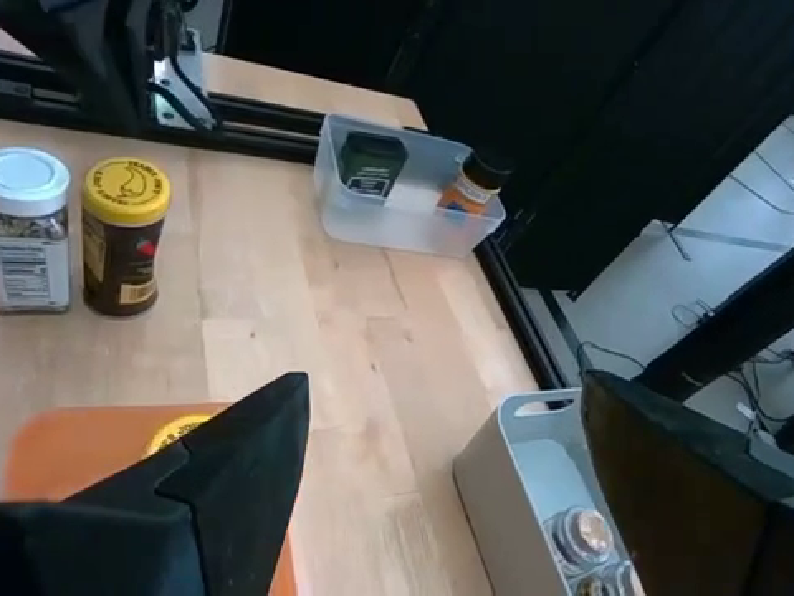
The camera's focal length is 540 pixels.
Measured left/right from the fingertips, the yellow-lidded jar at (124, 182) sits 17.4 cm left.
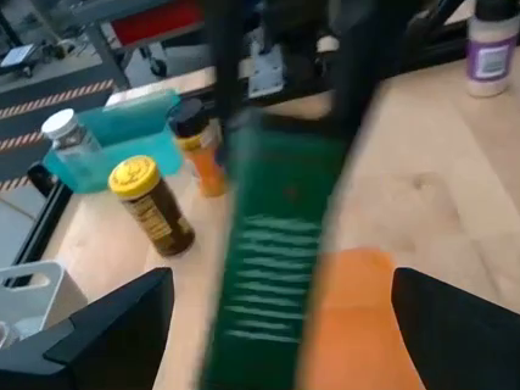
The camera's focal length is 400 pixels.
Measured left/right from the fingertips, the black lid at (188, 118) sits 7.3 cm left.
